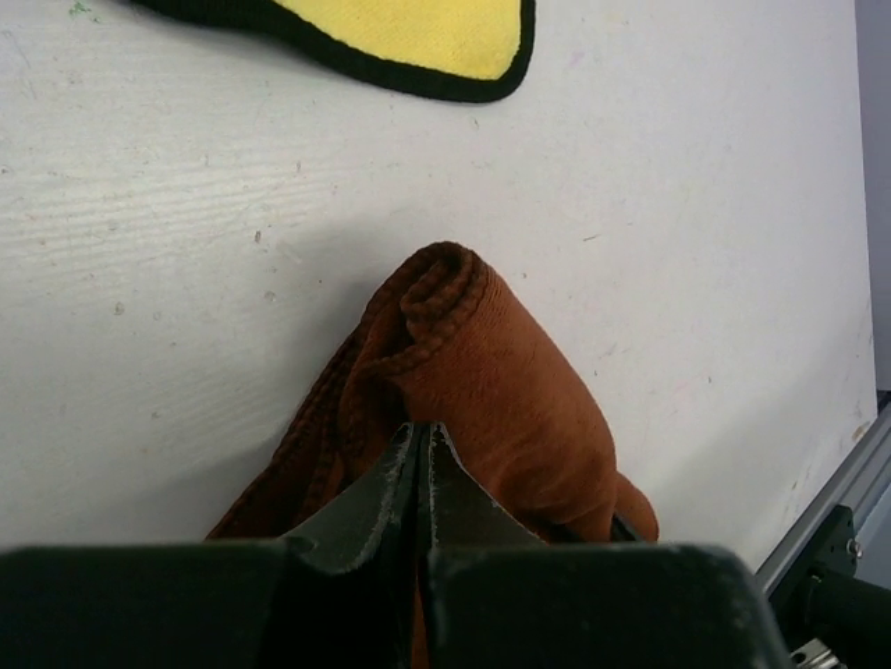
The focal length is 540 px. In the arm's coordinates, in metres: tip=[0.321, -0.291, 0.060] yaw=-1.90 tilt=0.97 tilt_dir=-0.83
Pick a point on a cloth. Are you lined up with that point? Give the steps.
Cloth: at (455, 49)
Going straight down, the gripper lands at: (390, 418)
Gap right in the image ≈ 0.044 m
Gap up in the image ≈ 0.133 m
Image right, in the arm's axes = (cos(yaw), sin(yaw)) = (cos(-1.90), sin(-1.90)) = (-0.323, -0.946)
Image up, in the arm's axes = (-sin(yaw), cos(yaw)) = (0.946, -0.323)
Move = gap right × image right + gap up × image up = 0.044 × (-0.323, -0.946) + 0.133 × (0.946, -0.323) = (0.112, -0.085) m
New position = tip + move = (0.321, -0.291) + (0.112, -0.085) = (0.433, -0.376) m
Length of the move = √(0.112² + (-0.085)²) = 0.141 m
Lined up (within 0.02 m)? 0.141 ≥ 0.02, so no
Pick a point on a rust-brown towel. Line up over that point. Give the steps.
Rust-brown towel: at (447, 349)
Going straight down, the gripper lands at: (390, 418)
Gap right in the image ≈ 0.006 m
Gap up in the image ≈ 0.021 m
Image right, in the arm's axes = (cos(yaw), sin(yaw)) = (cos(-1.90), sin(-1.90)) = (-0.323, -0.946)
Image up, in the arm's axes = (-sin(yaw), cos(yaw)) = (0.946, -0.323)
Move = gap right × image right + gap up × image up = 0.006 × (-0.323, -0.946) + 0.021 × (0.946, -0.323) = (0.018, -0.012) m
New position = tip + move = (0.321, -0.291) + (0.018, -0.012) = (0.339, -0.303) m
Length of the move = √(0.018² + (-0.012)²) = 0.022 m
Lined up already (within 0.02 m)? 0.022 ≥ 0.02, so no
